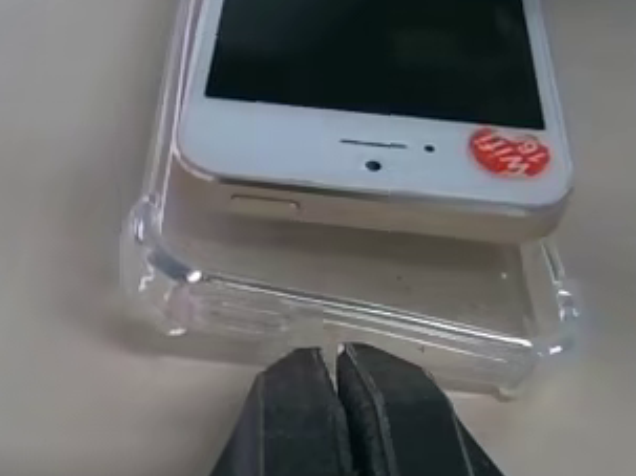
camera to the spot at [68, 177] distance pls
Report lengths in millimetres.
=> 126 millimetres
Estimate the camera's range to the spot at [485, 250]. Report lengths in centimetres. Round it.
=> 13 centimetres
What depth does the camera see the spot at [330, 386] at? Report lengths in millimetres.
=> 83 millimetres
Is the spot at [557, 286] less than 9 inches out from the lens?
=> Yes
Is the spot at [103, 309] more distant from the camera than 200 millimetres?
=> No
